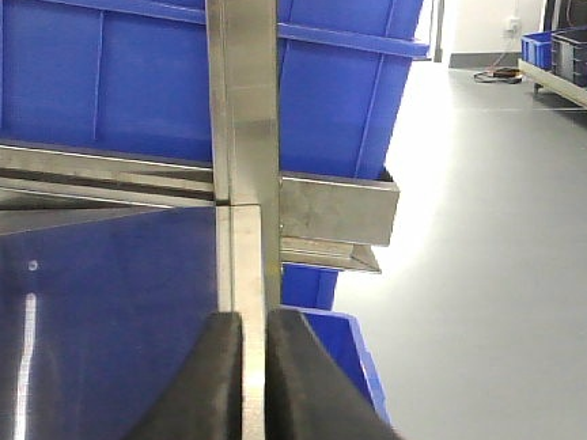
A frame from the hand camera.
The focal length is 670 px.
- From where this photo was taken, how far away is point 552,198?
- 2.84 meters
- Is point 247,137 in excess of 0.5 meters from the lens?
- yes
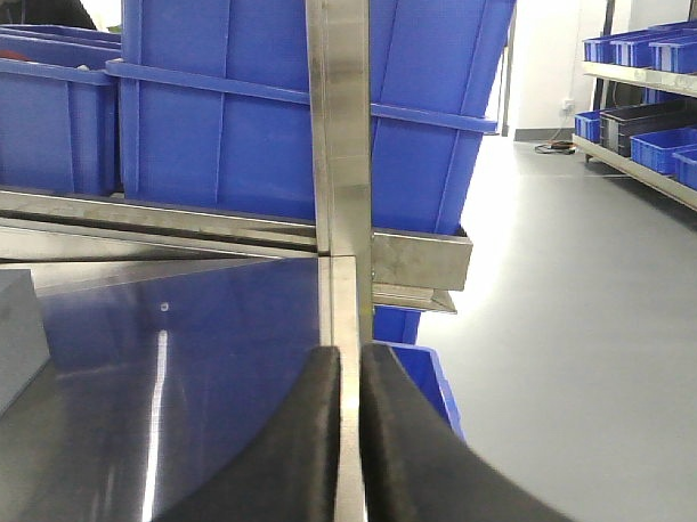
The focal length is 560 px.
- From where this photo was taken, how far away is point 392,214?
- 0.74 meters
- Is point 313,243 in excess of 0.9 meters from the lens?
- no
